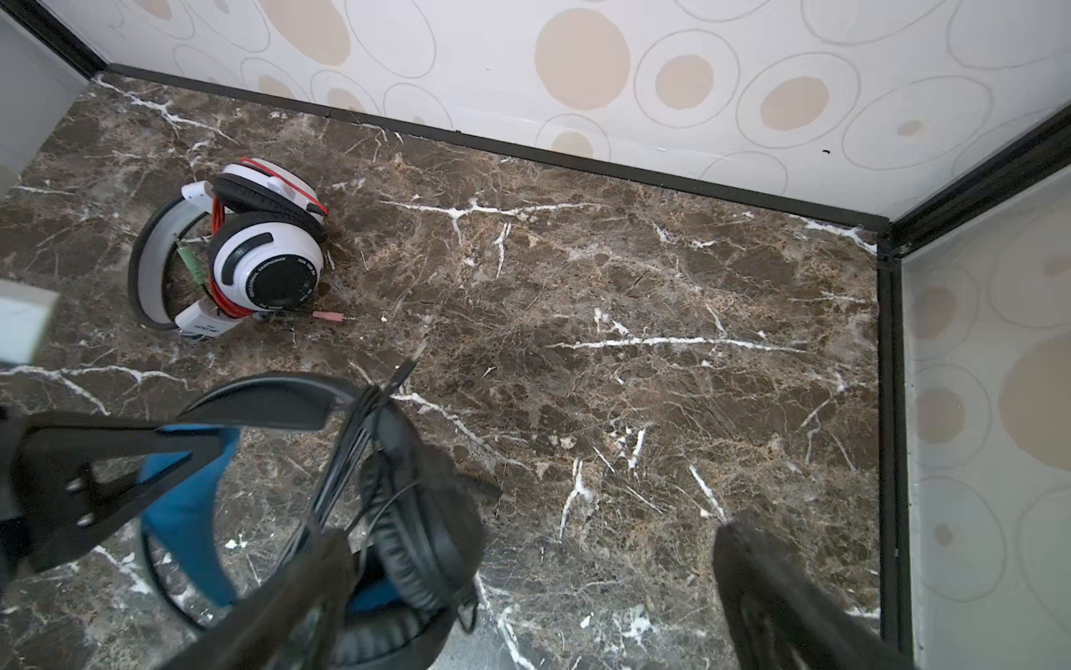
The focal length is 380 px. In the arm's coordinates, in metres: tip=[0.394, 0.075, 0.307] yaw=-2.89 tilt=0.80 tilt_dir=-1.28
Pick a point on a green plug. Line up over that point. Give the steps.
Green plug: at (186, 255)
Spot straight below the gripper: (544, 489)
Error right in the picture: about -0.326 m
Error up in the picture: about 0.194 m
Picture right, in the arm's axes = (cos(yaw), sin(yaw)) = (cos(-2.89), sin(-2.89)) = (-0.969, -0.249)
Picture up, in the arm's axes = (-sin(yaw), cos(yaw)) = (0.249, -0.969)
Move = error right * picture right + error up * picture up = -0.326 * (-0.969, -0.249) + 0.194 * (0.249, -0.969) = (0.364, -0.107) m
Target = tip + move = (0.394, 0.075) + (0.364, -0.107) = (0.758, -0.032) m
Length of the move = sqrt(0.364^2 + (-0.107)^2) = 0.379 m
Lined up to begin with (within 0.02 m)? 0.379 >= 0.02, so no
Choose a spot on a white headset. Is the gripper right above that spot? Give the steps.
White headset: at (261, 255)
Spot straight below the gripper: (544, 489)
Error right in the picture: about -0.266 m
Error up in the picture: about 0.199 m
Picture right, in the arm's axes = (cos(yaw), sin(yaw)) = (cos(-2.89), sin(-2.89)) = (-0.969, -0.249)
Picture up, in the arm's axes = (-sin(yaw), cos(yaw)) = (0.249, -0.969)
Move = error right * picture right + error up * picture up = -0.266 * (-0.969, -0.249) + 0.199 * (0.249, -0.969) = (0.307, -0.127) m
Target = tip + move = (0.394, 0.075) + (0.307, -0.127) = (0.701, -0.052) m
Length of the move = sqrt(0.307^2 + (-0.127)^2) = 0.332 m
Lined up (within 0.02 m)? 0.332 >= 0.02, so no
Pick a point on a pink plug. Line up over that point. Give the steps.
Pink plug: at (328, 316)
Spot straight below the gripper: (544, 489)
Error right in the picture: about -0.243 m
Error up in the picture: about 0.174 m
Picture right, in the arm's axes = (cos(yaw), sin(yaw)) = (cos(-2.89), sin(-2.89)) = (-0.969, -0.249)
Picture up, in the arm's axes = (-sin(yaw), cos(yaw)) = (0.249, -0.969)
Move = error right * picture right + error up * picture up = -0.243 * (-0.969, -0.249) + 0.174 * (0.249, -0.969) = (0.279, -0.108) m
Target = tip + move = (0.394, 0.075) + (0.279, -0.108) = (0.673, -0.033) m
Length of the move = sqrt(0.279^2 + (-0.108)^2) = 0.299 m
Lined up to begin with (within 0.02 m)? 0.299 >= 0.02, so no
